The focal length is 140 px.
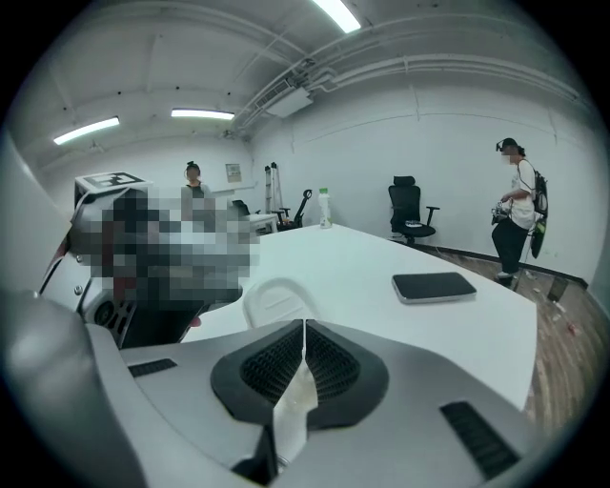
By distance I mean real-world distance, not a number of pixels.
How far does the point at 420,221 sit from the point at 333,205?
5.575 ft

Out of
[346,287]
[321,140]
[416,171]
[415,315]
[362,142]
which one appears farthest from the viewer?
[321,140]

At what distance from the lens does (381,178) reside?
2162 mm

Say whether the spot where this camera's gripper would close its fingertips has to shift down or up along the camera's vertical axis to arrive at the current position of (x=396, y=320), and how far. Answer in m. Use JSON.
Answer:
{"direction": "down", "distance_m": 0.052}

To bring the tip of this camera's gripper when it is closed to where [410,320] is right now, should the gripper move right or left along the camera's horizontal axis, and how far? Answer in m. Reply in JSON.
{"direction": "right", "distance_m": 0.158}

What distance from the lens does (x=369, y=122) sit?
189.4 cm

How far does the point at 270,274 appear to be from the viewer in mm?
363

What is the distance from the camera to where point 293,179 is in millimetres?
3361

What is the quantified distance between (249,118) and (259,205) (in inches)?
99.21

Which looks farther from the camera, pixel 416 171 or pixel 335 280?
pixel 416 171

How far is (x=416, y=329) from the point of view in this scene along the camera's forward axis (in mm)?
153

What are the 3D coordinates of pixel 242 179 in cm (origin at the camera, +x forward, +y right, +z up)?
(394.5, -194.4, 210.7)

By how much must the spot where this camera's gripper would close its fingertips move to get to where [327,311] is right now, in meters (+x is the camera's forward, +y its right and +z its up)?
(0.116, 0.042, -0.049)

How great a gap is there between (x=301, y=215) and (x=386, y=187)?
1.656 metres

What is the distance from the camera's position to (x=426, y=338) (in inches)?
5.31

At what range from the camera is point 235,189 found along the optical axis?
12.675ft

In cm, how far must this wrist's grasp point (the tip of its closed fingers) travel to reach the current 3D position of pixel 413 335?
16.6

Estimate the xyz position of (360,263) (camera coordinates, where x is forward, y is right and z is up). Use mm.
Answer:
(355, 140, -39)

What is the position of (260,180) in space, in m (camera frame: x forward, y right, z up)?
(4.110, -1.410, 2.107)

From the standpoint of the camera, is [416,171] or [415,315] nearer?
[415,315]

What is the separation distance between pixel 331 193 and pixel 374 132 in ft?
4.686

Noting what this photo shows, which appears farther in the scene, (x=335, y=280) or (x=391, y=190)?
(x=391, y=190)

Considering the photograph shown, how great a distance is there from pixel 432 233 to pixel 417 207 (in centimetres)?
56.4

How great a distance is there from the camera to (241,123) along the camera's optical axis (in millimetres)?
2924

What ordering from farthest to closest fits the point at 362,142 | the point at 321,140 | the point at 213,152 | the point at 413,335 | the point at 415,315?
the point at 213,152 → the point at 321,140 → the point at 362,142 → the point at 415,315 → the point at 413,335

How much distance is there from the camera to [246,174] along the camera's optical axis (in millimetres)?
3989

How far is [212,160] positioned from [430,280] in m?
4.766
